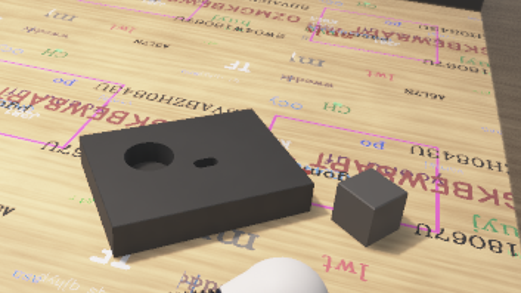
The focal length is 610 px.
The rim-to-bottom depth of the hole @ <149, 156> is 1.7 cm.
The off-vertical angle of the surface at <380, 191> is 90°.
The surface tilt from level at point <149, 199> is 0°.
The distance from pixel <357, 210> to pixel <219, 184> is 9.1 cm.
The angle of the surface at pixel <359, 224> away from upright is 0°.
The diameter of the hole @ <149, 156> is 3.4 cm.
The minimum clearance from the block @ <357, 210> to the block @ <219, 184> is 1.5 cm.
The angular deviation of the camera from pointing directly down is 56°.
